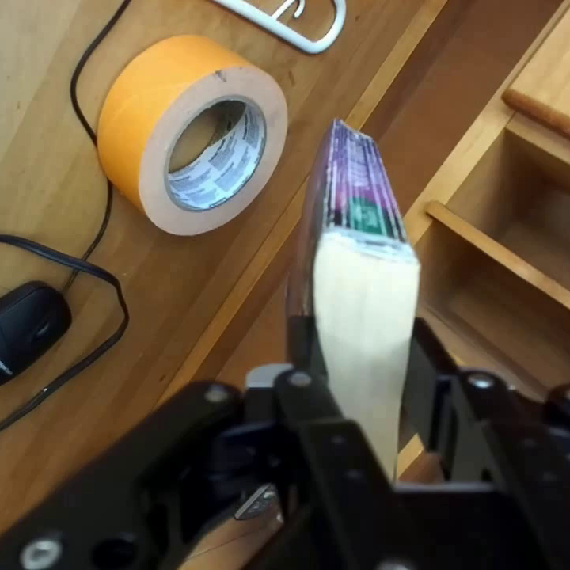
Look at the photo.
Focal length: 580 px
**If depth is the z coordinate along the optical axis, pointing away from the lens, is the depth of the book lower than that of the orange tape roll?**
Yes.

**Working rightmost-first in the camera view, which should be grasped before the other, the orange tape roll or the book?**
The book.

**If someone said the orange tape roll is to the right of the cubbyholes in this photo, would they be wrong?**
Yes.

**If you trim the photo inward from its left edge, which gets cut off first, the book or the cubbyholes?**
The book.

**If this image were a map with north pointing up, which of the book or the orange tape roll would lie further north?**
The orange tape roll.

